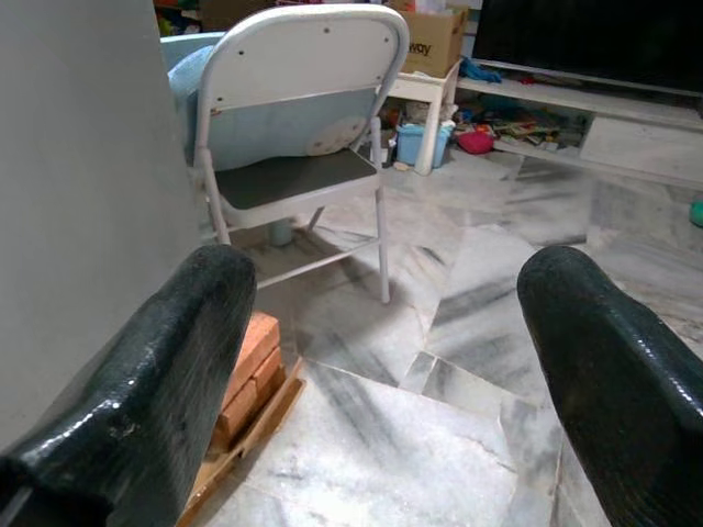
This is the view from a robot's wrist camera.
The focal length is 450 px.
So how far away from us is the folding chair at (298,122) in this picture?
About 84.7 cm from the camera.
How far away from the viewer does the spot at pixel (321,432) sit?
Roughly 86.0 cm from the viewpoint.
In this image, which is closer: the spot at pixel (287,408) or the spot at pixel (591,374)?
The spot at pixel (591,374) is closer to the camera.
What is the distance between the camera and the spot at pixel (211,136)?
About 76.1 cm from the camera.
